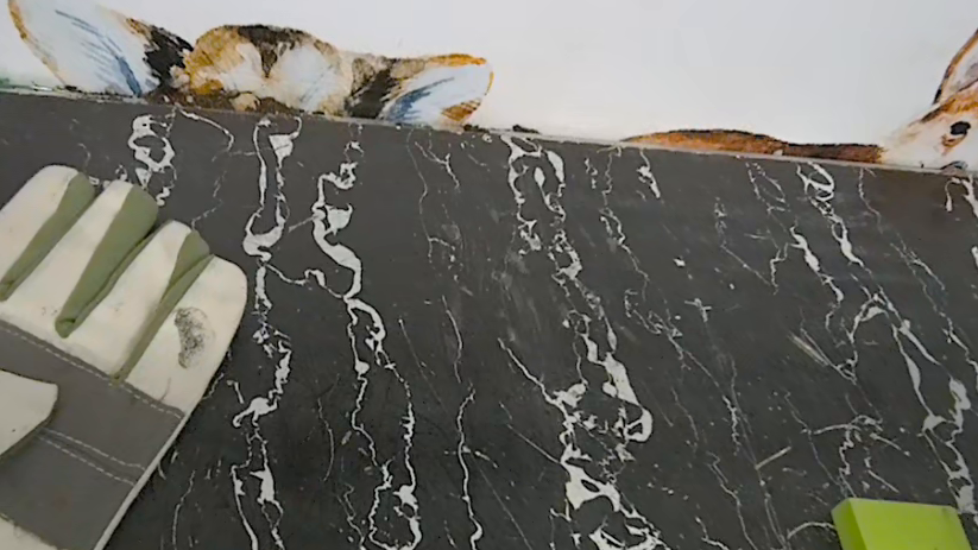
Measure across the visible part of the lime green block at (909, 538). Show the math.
True size ~ 6.7 cm
Opposite edges: (835, 532), (969, 543)
Size in pixels = sqrt((969 - 835)**2 + (543 - 532)**2) = 134 px
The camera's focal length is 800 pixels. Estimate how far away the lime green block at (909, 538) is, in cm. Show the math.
Depth = focal length * true size / size in pixels = 800 * 6.7 / 134 = 40.0 cm
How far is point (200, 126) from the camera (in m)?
0.471
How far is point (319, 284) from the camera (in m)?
0.424
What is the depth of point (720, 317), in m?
0.467
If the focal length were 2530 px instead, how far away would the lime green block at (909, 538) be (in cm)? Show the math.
Depth = focal length * true size / size in pixels = 2530 * 6.7 / 134 = 126.5 cm
